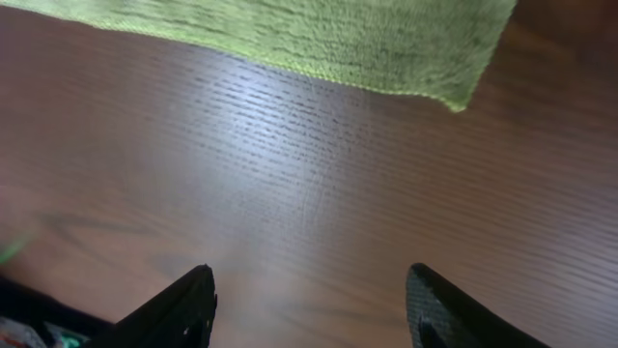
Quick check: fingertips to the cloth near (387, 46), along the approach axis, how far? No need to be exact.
5 centimeters
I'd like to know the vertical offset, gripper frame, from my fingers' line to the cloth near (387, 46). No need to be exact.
up: 7 centimeters
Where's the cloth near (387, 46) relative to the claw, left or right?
right
